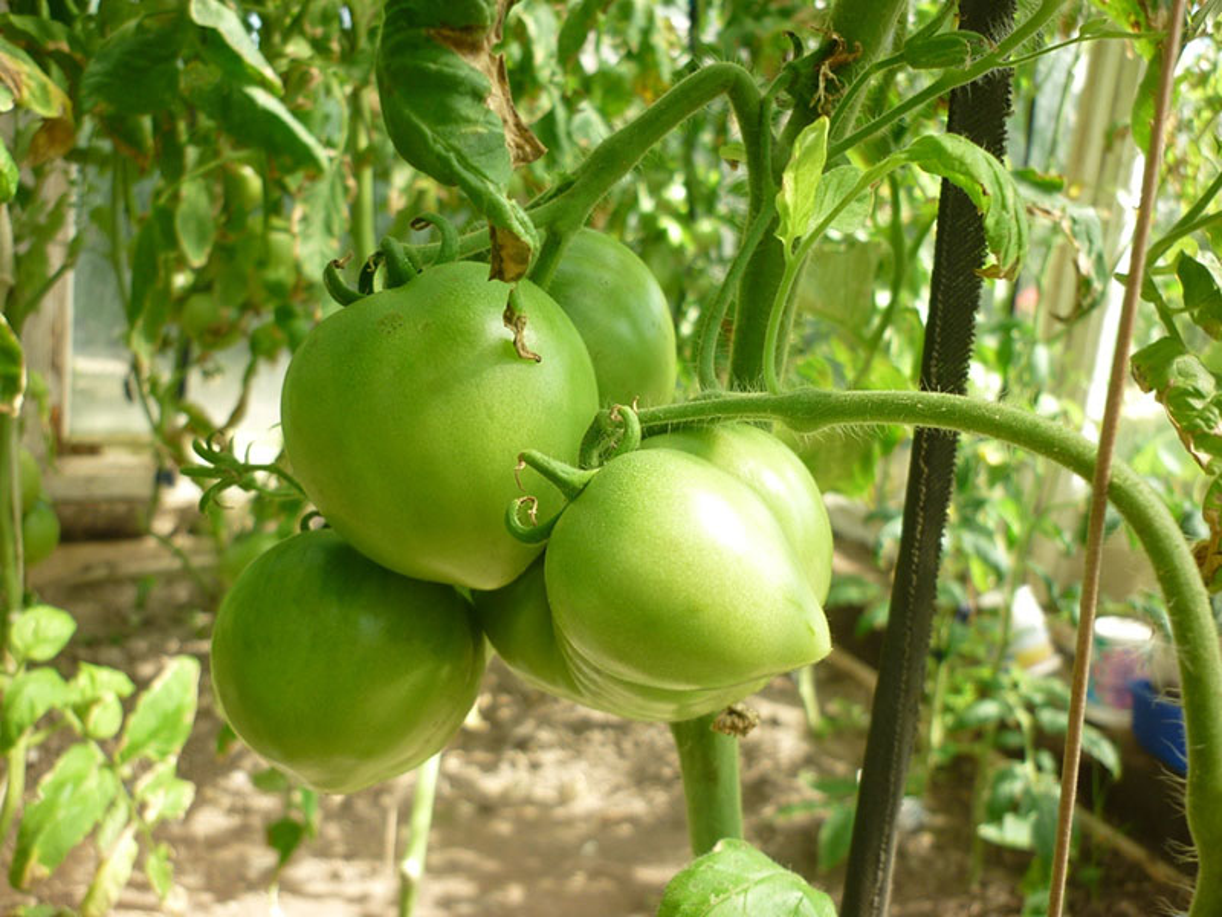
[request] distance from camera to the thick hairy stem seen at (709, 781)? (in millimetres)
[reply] 487 mm
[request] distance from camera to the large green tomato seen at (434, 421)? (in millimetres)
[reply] 398 mm
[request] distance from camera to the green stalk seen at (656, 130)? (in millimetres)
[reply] 432 mm
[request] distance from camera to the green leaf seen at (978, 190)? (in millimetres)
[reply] 392 mm
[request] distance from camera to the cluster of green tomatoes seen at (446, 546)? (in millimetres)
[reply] 410 mm
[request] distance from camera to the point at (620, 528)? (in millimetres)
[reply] 381 mm
